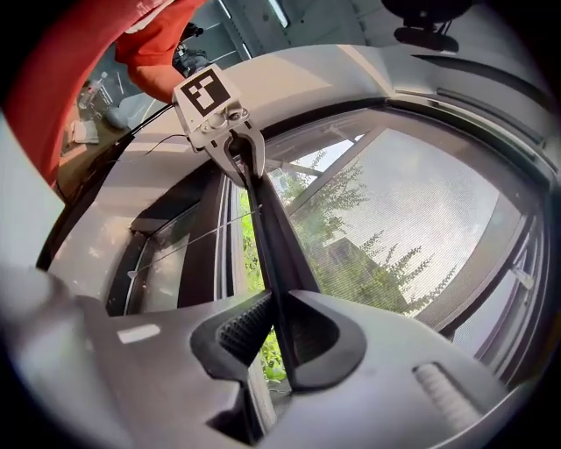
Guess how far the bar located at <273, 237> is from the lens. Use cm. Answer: 13.2
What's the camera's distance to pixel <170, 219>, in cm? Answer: 53.3
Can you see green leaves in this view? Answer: Yes, there are green leaves visible outside the window.
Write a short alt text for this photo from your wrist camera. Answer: Gripper fingers in front of a window
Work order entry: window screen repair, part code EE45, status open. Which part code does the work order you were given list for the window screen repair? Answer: The part code listed for the window screen repair is EE45.
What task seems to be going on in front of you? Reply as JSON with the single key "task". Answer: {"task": "gripping part of a window frame or screen"}
